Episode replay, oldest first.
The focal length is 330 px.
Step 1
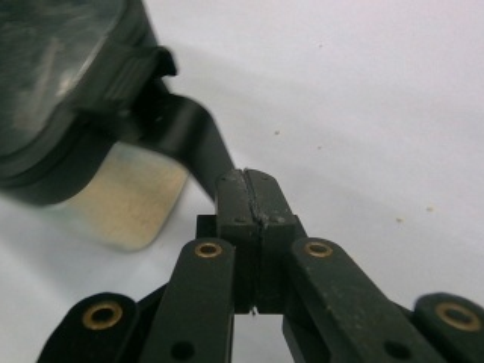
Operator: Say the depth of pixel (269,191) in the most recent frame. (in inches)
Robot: 3.6
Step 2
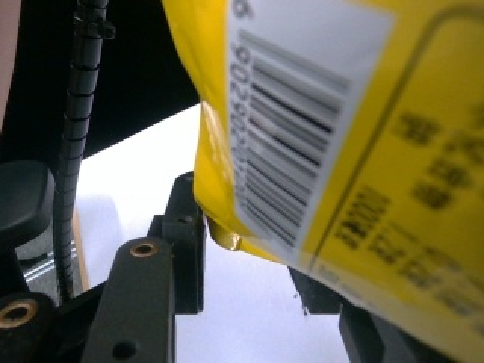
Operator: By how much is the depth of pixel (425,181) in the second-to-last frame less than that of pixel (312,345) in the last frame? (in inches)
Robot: 1.3
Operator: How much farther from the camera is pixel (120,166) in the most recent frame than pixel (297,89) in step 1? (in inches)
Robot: 5.9
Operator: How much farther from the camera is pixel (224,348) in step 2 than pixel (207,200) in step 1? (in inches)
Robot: 1.2
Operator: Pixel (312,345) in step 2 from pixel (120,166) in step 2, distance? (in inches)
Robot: 9.6
